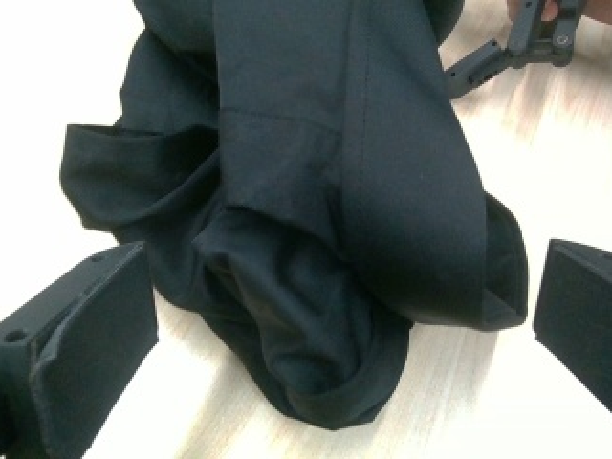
Input: From this vantage point, how far off is the black garment near column 320, row 238? Measure in meters. Round it. Format: JSON
Output: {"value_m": 0.11}
Input: please estimate depth for the surface at column 582, row 255
Measure in meters. Round it. Format: JSON
Output: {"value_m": 0.08}
Input: How far away does the surface at column 184, row 335 sit from the point where this was shot? Measure in meters. Round it. Format: JSON
Output: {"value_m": 0.17}
Input: please estimate depth for the surface at column 561, row 104
Measure in meters. Round it. Format: JSON
Output: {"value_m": 0.29}
Input: I'd like to know which is nearer the camera: the surface at column 498, row 142 or the surface at column 437, row 333. Format: JSON
Output: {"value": "surface at column 437, row 333"}
Input: Depth reading at the surface at column 215, row 347? Measure in meters. Round it. Format: JSON
Output: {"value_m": 0.17}
Input: Estimate the distance between the camera and the surface at column 456, row 362. Measure in meters. Round it. Format: JSON
Output: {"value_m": 0.18}
